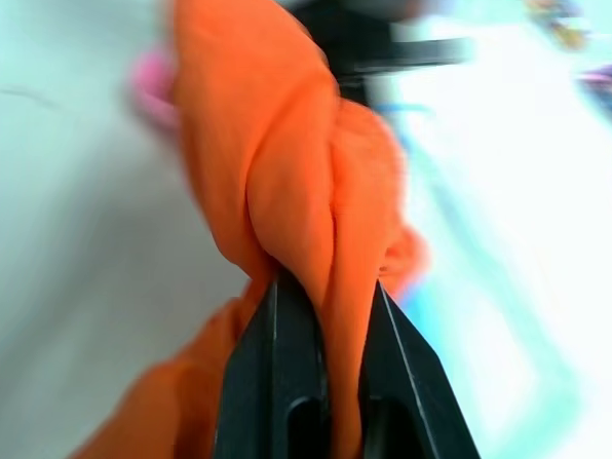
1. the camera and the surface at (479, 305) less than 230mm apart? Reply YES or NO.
NO
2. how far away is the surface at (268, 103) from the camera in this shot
101mm
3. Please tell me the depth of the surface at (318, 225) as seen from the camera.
73mm
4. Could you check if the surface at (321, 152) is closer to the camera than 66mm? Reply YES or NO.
NO
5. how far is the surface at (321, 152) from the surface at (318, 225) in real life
23mm
